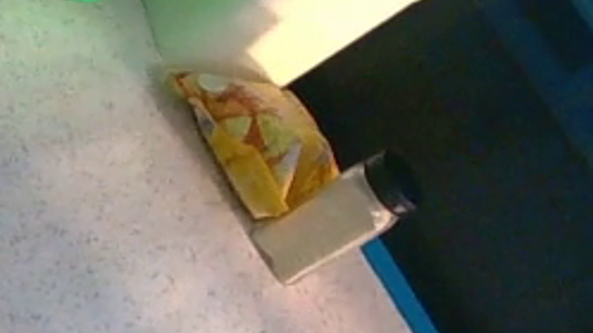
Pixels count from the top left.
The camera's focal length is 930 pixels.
Compared to the small yellow packet, is the small bottle more to the left or to the right in this photo? Answer in JSON.

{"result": "right"}

Is the small bottle less than 2cm wide? Answer in JSON.

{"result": false}

